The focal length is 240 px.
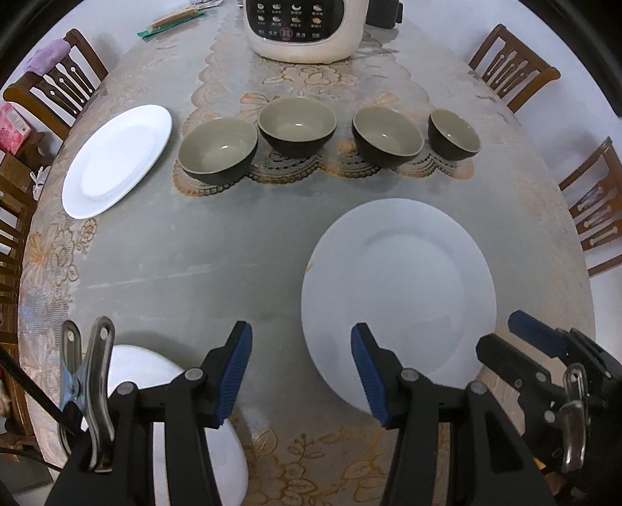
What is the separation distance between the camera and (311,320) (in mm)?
143

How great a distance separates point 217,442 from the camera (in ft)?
0.332

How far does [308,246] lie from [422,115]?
0.707 feet

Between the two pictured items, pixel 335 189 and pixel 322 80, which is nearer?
pixel 335 189

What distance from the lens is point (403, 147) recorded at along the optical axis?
181 mm

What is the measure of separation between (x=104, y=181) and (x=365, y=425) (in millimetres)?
306

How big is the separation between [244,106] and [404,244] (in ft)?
0.661

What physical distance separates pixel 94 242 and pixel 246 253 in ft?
0.484

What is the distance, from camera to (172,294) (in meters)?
0.144

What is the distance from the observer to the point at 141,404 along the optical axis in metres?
0.056

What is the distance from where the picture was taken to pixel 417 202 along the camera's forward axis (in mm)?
173

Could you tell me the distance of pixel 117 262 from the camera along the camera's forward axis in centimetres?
14.7

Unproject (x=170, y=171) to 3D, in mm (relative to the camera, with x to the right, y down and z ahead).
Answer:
(-122, -73, 177)

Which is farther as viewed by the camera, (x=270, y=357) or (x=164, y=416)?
(x=270, y=357)

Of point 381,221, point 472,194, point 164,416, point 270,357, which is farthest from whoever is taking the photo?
point 472,194

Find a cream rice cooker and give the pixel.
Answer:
(305, 24)

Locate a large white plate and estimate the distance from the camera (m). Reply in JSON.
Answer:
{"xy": [401, 287], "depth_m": 0.157}

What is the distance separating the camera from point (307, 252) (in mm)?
161

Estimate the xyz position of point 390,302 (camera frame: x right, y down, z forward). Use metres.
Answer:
(0.053, 0.032, 0.153)
